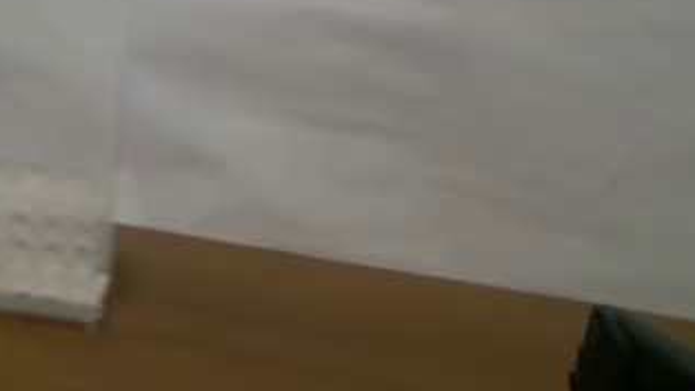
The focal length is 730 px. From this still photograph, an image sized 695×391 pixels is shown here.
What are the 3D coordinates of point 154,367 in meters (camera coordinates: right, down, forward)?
(-0.132, 0.117, 0.492)

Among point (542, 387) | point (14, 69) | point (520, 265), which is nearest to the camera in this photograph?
point (542, 387)

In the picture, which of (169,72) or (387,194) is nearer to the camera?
(169,72)

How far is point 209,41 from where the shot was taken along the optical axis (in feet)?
2.001

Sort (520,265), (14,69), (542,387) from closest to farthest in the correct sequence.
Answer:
(542,387), (14,69), (520,265)

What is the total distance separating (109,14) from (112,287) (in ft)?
0.768

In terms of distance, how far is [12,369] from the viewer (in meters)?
0.458

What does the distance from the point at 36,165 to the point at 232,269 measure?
0.211 m

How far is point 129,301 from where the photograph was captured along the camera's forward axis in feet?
1.836

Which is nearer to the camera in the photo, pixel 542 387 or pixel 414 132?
pixel 542 387

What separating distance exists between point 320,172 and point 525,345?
0.703 ft

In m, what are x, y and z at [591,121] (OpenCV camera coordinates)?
(0.198, -0.064, 0.641)

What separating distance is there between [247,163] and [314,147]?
0.201 feet

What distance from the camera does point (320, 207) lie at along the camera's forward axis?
2.187ft

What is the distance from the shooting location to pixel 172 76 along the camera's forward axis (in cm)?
62.0

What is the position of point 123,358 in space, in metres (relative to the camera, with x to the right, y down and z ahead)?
(-0.154, 0.112, 0.492)

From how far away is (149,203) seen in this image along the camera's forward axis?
662mm

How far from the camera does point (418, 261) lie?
0.687 meters

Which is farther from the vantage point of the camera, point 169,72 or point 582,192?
point 582,192

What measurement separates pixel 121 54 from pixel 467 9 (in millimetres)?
296

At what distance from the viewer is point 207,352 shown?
0.520 metres

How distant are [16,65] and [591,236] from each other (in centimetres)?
53.1

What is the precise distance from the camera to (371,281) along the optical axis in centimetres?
66.6
